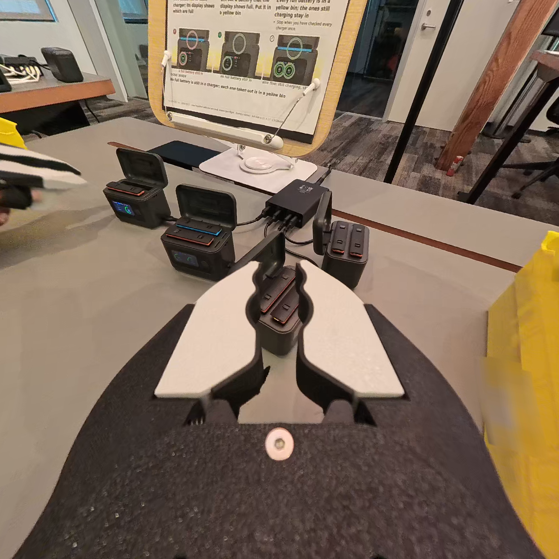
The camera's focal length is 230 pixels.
the black power hub seen at [297, 196] depth value: 1.3ft.
the grey table seen at [90, 302] observed depth: 0.9ft.
closer: the white stand seen at [260, 164] or the surface at [56, 108]: The white stand seen at [260, 164].
closer to camera (the surface at [350, 69] vs the surface at [427, 139]): The surface at [427, 139].
